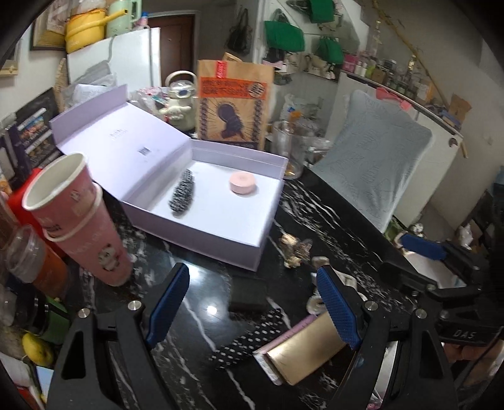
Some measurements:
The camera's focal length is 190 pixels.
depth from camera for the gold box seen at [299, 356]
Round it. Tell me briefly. 14 cm, roughly.
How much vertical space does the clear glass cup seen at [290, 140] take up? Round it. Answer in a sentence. I'd say 11 cm.
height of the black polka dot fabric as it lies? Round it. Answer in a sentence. It's 3 cm tall.
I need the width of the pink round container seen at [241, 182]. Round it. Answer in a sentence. I'd say 5 cm.
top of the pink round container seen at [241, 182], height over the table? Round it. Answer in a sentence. Its top is 3 cm up.
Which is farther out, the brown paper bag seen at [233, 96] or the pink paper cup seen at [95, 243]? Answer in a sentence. The brown paper bag is the more distant one.
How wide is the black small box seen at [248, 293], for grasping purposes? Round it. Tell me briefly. Looks like 4 cm.
